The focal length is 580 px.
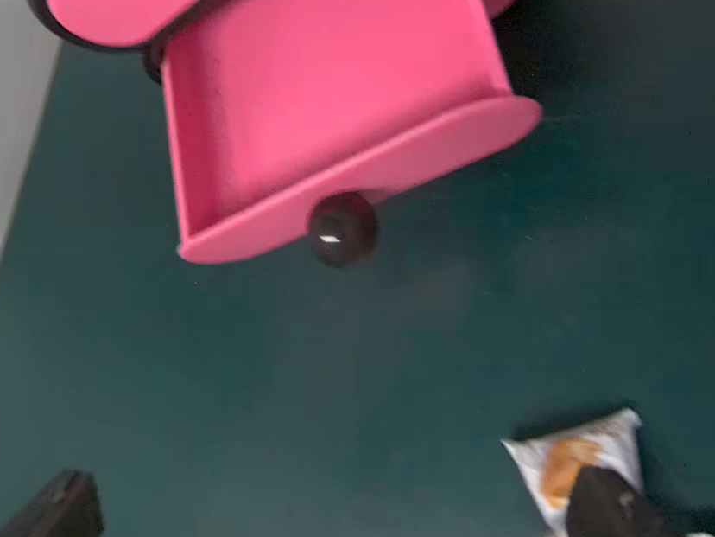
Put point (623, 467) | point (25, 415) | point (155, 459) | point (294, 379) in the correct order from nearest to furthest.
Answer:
point (623, 467)
point (294, 379)
point (155, 459)
point (25, 415)

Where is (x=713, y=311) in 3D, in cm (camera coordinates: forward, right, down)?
(24.2, 13.8, 1.4)

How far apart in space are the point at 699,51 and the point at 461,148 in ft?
0.409

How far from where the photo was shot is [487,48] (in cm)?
20.5

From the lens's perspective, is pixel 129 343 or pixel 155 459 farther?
pixel 129 343

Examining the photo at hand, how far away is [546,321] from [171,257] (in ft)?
0.912

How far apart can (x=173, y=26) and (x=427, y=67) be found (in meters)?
0.127

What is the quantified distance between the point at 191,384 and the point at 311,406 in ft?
0.340

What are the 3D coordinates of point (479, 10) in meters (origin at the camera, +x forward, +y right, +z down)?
(0.207, 0.045, -0.089)

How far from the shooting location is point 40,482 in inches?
18.80

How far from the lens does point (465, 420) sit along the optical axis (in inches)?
11.41

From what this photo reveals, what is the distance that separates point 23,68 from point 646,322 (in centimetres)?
65.5

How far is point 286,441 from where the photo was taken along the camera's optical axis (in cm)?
34.6

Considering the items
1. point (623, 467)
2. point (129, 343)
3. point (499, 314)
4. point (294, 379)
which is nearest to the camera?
point (623, 467)

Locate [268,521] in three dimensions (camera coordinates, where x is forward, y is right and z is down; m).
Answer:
(0.343, -0.051, 0.129)

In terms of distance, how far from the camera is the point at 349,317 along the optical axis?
33.6cm

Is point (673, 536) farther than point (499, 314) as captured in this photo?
No

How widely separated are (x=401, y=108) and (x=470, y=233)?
8.9 centimetres

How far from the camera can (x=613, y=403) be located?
257mm

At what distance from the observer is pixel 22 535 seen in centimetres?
8.5

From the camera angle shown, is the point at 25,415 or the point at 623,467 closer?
the point at 623,467

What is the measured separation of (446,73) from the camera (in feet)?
0.743

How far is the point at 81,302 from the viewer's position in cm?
49.4
